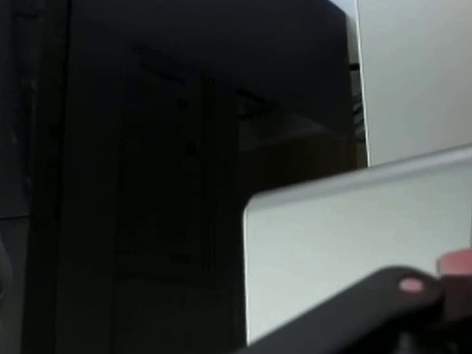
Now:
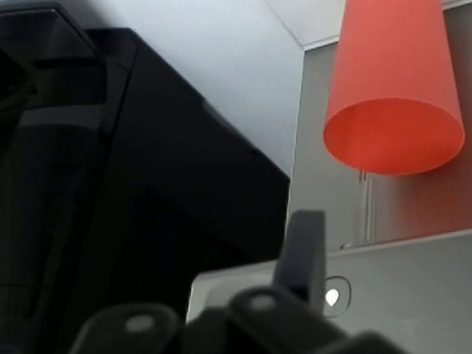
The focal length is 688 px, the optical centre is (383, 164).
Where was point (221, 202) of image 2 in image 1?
[249, 47]
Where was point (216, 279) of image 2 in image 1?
[281, 205]
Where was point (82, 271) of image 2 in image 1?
[71, 186]
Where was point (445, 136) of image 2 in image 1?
out of view
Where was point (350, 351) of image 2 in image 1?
on the gripper
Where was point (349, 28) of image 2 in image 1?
out of view
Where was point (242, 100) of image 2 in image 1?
out of view
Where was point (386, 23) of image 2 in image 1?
out of view
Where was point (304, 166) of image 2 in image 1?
out of view
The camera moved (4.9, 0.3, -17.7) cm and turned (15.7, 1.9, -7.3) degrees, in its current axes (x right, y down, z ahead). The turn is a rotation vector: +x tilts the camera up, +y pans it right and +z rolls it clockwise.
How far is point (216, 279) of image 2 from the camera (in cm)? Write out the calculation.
Same point in image 1: (281, 205)
Lens distortion: small
Without the rotation = (281, 205) rotated by (-15.7, -1.9, 7.3) degrees = (234, 387)
Disparity in y = 387 - 279 = 108 px
Pixels from centre = 387 - 164 = 223 px
Depth = (focal length * move down - pixels from centre * move ahead) / disparity = (688 * 0.3 - 223 * (-17.7)) / 108 = (206.4 - (-3947.1)) / 108 = 4153.5 / 108 = 38.5 cm
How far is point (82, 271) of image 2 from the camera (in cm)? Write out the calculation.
Same point in image 1: (71, 186)
Lens distortion: small
Without the rotation = (71, 186) rotated by (-15.7, -1.9, 7.3) degrees = (17, 338)
Disparity in y = 338 - 271 = 67 px
Pixels from centre = 338 - 164 = 174 px
Depth = (focal length * move down - pixels from centre * move ahead) / disparity = (688 * 0.3 - 174 * (-17.7)) / 67 = (206.4 - (-3079.8)) / 67 = 3286.2 / 67 = 49.0 cm
